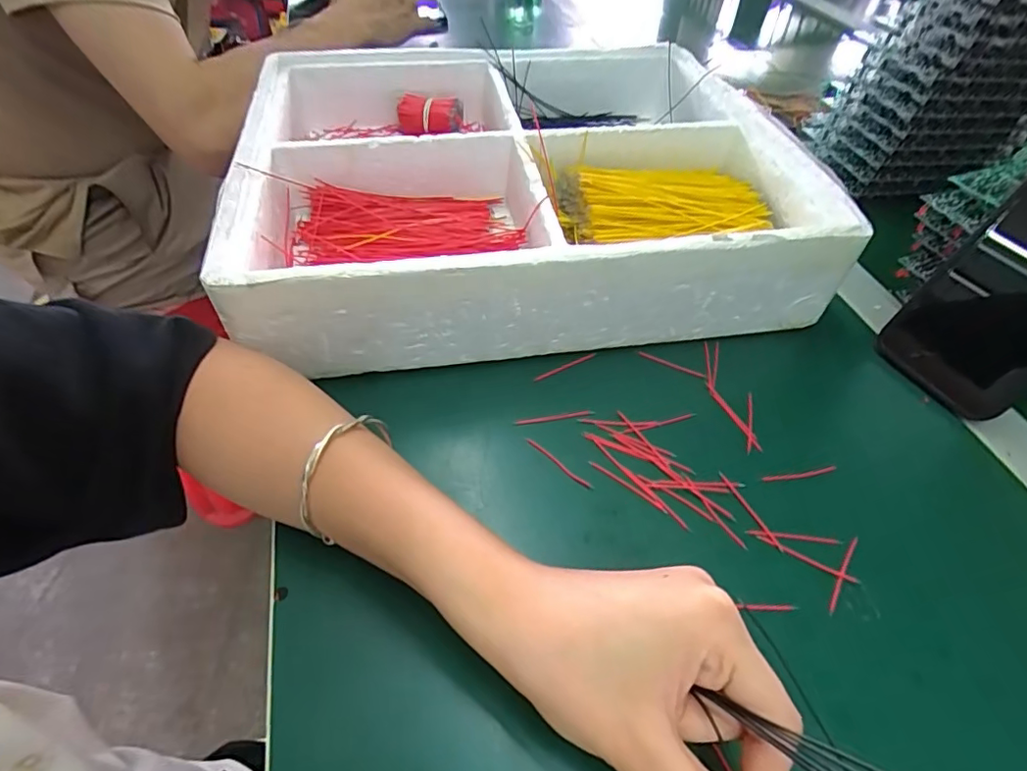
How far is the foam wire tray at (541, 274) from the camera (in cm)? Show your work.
Opposite edges: (200, 274), (870, 232)
Physical size: about 51.9 cm
Apparent size = sqrt((870 - 200)^2 + (274 - 232)^2) = 671 px
Focal length: about 550 px
Depth = focal length * physical size / apparent size = 550 * 51.9 / 671 = 42.5 cm
